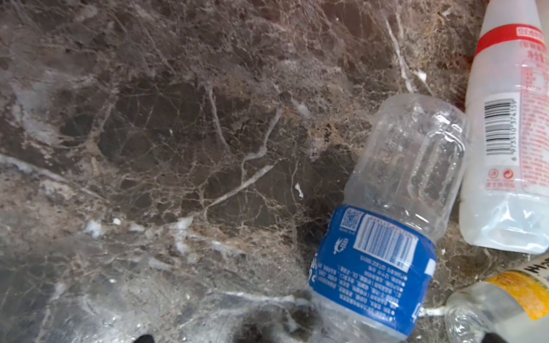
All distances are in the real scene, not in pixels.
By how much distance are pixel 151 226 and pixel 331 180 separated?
110mm

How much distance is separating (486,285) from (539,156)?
8.8cm

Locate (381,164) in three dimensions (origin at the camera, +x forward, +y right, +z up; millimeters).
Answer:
(171, 60, 4)

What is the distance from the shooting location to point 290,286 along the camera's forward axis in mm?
206

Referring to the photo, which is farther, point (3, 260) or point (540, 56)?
point (540, 56)

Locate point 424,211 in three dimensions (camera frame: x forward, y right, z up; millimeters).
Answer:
(161, 79, -20)

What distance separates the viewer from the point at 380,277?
0.15m

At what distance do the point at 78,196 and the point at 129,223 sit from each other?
0.03m

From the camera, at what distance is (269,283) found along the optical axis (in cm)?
20.3

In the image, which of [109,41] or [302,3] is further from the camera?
[302,3]

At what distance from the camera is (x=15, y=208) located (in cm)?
17.3

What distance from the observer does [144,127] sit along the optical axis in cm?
18.8

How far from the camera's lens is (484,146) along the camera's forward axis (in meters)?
0.20

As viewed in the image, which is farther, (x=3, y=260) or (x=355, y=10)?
(x=355, y=10)

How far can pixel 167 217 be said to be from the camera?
191mm

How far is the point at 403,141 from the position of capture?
16.9 cm

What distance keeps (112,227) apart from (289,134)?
0.11 m

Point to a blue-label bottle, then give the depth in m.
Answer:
(382, 247), 0.157 m
